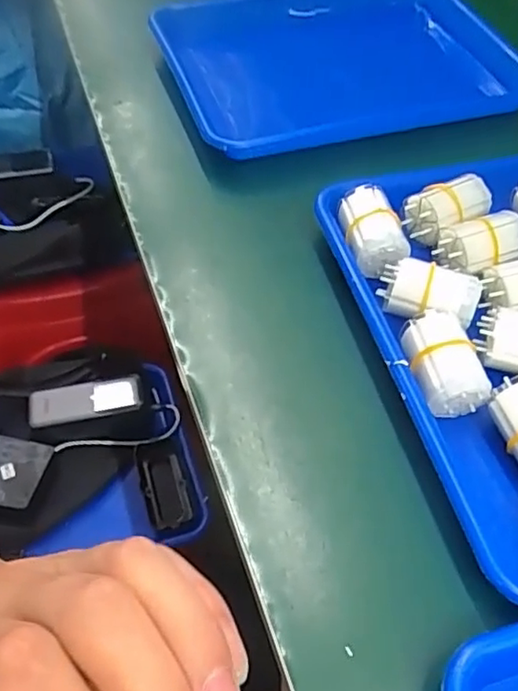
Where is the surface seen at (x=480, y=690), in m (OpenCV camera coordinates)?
(0.102, 0.158, 0.269)

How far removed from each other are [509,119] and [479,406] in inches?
14.13

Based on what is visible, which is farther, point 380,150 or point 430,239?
point 380,150

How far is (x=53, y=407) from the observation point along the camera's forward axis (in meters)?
0.722

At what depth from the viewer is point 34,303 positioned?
0.822 meters

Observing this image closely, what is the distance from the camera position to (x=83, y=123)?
1.038 metres

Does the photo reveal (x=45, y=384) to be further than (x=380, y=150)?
Yes

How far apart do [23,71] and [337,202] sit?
0.720 m

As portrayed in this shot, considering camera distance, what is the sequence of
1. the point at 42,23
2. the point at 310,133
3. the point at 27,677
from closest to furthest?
the point at 27,677, the point at 310,133, the point at 42,23

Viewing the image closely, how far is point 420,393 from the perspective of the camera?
36.2cm

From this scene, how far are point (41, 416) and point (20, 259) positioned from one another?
0.675 feet

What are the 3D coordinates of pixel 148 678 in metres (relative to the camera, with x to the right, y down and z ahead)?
(-0.027, 0.080, 0.144)

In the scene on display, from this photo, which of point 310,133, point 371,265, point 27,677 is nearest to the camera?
point 27,677

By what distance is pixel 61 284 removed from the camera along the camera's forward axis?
813 millimetres

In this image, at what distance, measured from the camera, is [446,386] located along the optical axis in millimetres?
351

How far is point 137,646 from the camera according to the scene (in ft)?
0.483

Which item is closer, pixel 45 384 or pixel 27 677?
pixel 27 677

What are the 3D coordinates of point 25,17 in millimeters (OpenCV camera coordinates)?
(-334, -468, 939)

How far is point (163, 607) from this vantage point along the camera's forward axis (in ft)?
0.531

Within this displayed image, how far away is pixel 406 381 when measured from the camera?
1.198 feet

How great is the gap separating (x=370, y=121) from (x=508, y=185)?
13.8 cm

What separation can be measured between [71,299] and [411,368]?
1.869 feet

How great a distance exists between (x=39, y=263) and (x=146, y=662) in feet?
2.268
